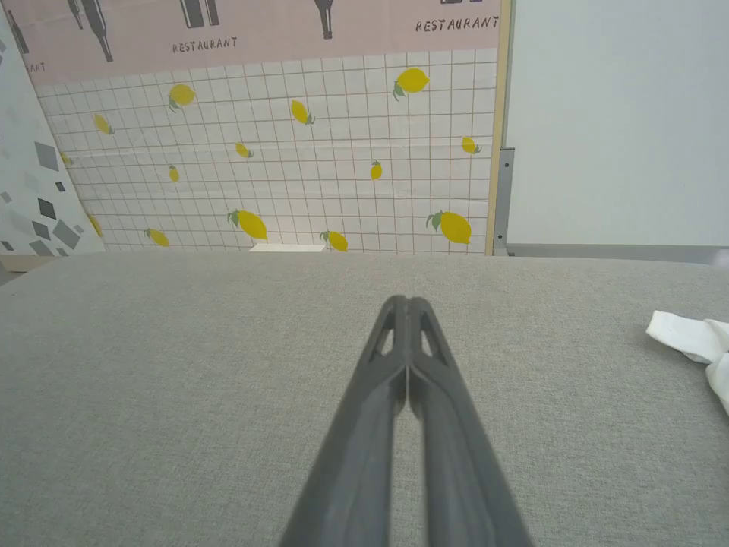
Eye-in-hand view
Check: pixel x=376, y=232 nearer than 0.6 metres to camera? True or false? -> false
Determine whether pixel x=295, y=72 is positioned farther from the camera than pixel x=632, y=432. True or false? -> true
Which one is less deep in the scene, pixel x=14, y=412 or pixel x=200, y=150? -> pixel x=14, y=412
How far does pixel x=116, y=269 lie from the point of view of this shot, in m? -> 0.554
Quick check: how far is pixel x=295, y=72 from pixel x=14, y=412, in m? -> 0.828
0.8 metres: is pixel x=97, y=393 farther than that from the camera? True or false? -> false
